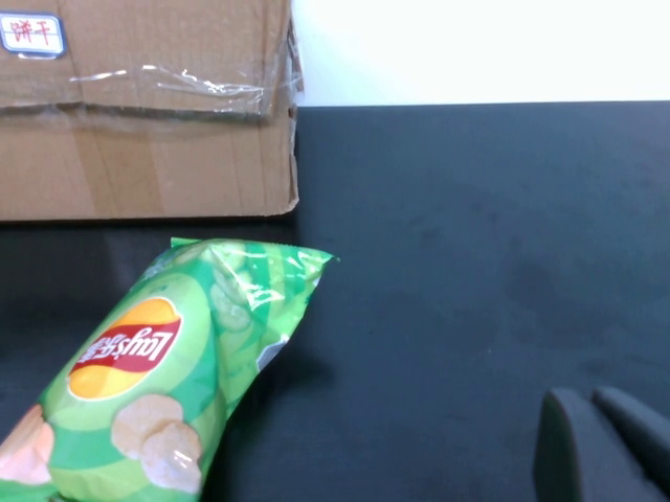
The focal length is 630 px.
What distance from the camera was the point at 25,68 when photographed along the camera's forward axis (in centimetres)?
41.5

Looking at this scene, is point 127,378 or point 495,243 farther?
point 495,243

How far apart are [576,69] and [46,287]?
56.4cm

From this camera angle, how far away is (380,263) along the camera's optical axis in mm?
463

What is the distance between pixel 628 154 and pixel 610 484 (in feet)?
1.881

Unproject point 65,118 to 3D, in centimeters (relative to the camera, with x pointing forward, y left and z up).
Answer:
(44.6, 18.6, 10.2)

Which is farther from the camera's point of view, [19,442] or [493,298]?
[493,298]

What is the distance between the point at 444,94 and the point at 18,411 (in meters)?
0.519

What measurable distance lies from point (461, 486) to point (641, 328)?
0.174 meters

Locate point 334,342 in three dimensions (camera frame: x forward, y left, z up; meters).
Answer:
(0.402, -0.001, -0.049)

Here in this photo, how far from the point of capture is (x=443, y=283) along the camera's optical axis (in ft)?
1.458

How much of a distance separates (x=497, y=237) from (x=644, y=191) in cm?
15.1

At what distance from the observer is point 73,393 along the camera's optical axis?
10.96 inches

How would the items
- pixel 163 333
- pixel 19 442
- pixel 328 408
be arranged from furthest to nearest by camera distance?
pixel 328 408, pixel 163 333, pixel 19 442

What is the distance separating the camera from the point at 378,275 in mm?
451

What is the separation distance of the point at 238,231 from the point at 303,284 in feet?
0.469

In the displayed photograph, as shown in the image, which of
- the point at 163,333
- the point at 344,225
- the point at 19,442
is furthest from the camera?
the point at 344,225

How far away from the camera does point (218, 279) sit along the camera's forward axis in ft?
1.141

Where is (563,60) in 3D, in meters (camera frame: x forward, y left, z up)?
(0.677, -0.244, 0.216)

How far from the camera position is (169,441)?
27.4 cm

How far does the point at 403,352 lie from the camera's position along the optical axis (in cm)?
39.5

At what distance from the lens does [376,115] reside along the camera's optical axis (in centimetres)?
64.8
